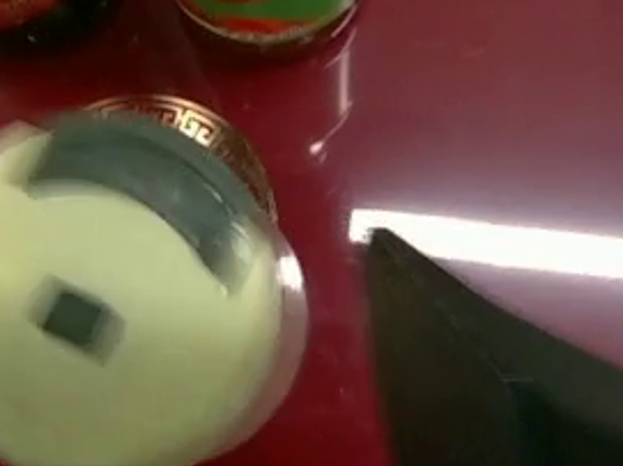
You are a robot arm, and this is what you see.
[INFO] measured depth of the spot at pixel [550, 421]: 77mm
[INFO] depth reading for the spot at pixel [256, 134]: 227mm
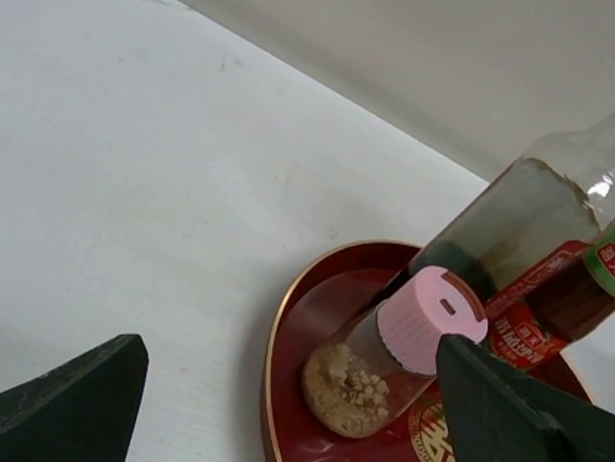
[INFO] measured depth of the spot at pixel [265, 188]: 449mm
[INFO] depth reading for the spot at pixel [324, 88]: 595mm
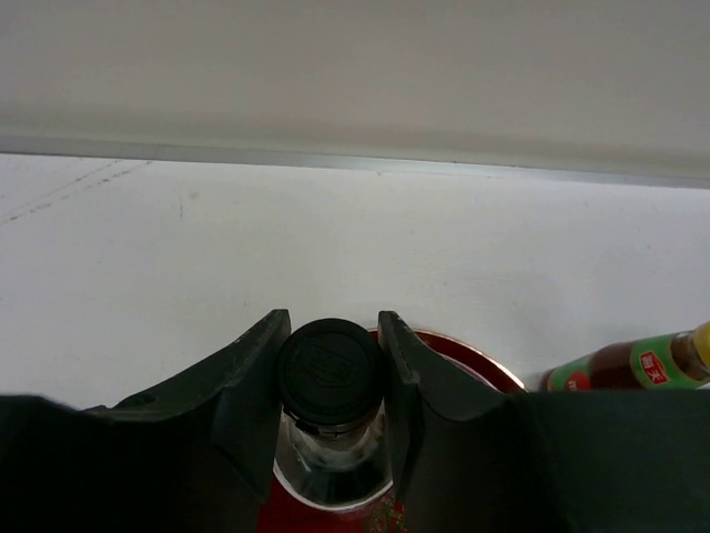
[INFO] measured depth of the spot at pixel [336, 422]: 112mm
[INFO] depth reading for the spot at pixel [601, 131]: 485mm
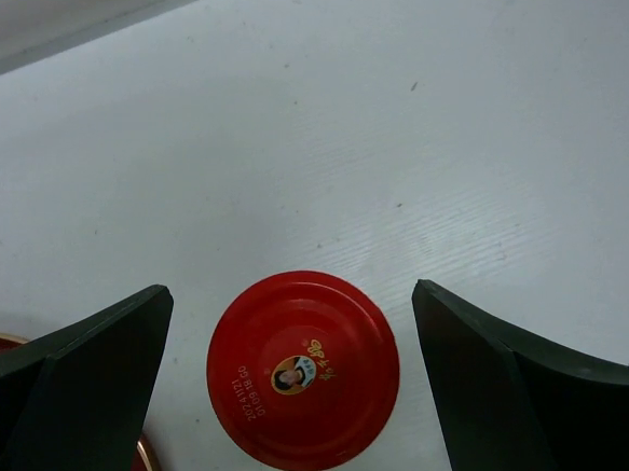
[INFO] measured depth of the spot at pixel [158, 360]: 135mm
[INFO] depth reading for the spot at pixel [383, 292]: 277mm
